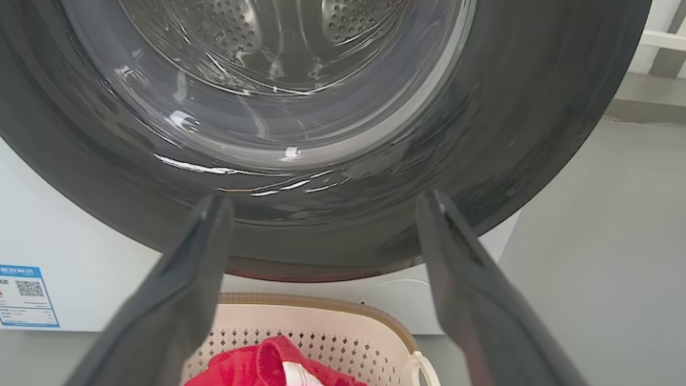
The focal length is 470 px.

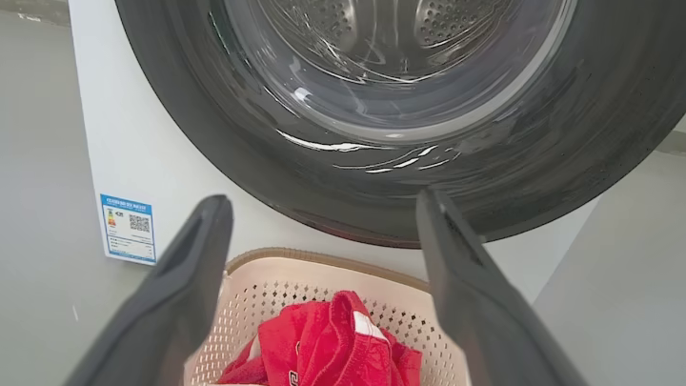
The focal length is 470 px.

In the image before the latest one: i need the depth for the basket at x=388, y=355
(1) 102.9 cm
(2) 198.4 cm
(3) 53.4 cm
3

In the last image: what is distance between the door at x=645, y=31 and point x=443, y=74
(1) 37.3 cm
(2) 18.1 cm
2

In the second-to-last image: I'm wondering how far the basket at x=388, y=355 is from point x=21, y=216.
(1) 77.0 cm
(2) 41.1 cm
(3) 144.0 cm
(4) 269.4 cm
2

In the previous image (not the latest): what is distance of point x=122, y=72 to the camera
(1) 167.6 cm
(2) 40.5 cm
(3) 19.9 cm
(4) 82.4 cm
2

